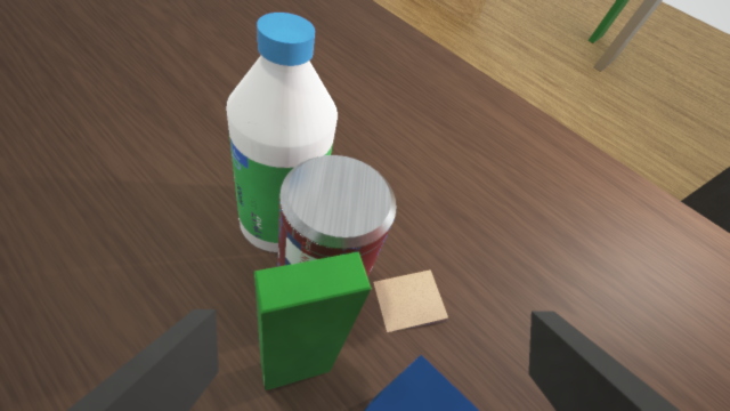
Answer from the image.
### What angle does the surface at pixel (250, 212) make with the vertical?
0°

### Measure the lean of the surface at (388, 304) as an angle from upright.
80°

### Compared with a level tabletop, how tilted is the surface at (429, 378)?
79°

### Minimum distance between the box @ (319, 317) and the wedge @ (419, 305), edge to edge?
2 inches

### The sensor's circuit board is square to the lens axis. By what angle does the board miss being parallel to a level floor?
39°

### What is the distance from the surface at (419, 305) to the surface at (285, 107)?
7 inches

